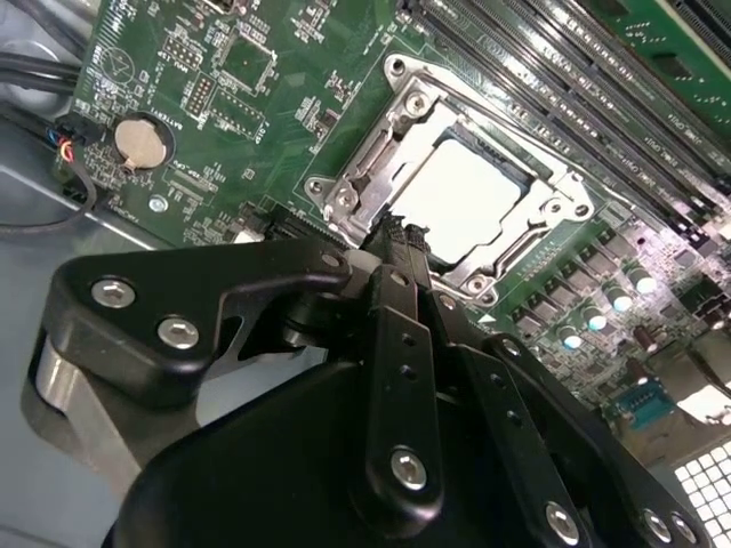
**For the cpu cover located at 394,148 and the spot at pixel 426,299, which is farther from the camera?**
the cpu cover located at 394,148

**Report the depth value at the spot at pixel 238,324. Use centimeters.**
9.2 cm

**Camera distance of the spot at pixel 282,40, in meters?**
0.157 m

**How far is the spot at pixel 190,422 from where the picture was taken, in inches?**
2.7 in

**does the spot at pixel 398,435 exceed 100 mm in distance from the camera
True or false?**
false

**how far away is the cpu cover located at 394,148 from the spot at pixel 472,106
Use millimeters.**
31 mm

